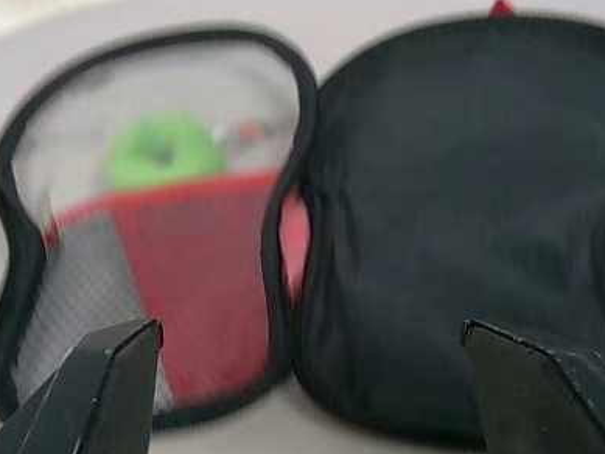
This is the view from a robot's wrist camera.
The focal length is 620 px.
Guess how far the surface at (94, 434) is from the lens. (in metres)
around 0.063 m
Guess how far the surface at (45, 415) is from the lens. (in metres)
around 0.065 m
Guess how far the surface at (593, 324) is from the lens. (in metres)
around 0.215 m
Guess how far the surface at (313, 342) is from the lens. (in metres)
around 0.224 m
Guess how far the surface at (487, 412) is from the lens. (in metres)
around 0.094 m
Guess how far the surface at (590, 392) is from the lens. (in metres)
around 0.072 m
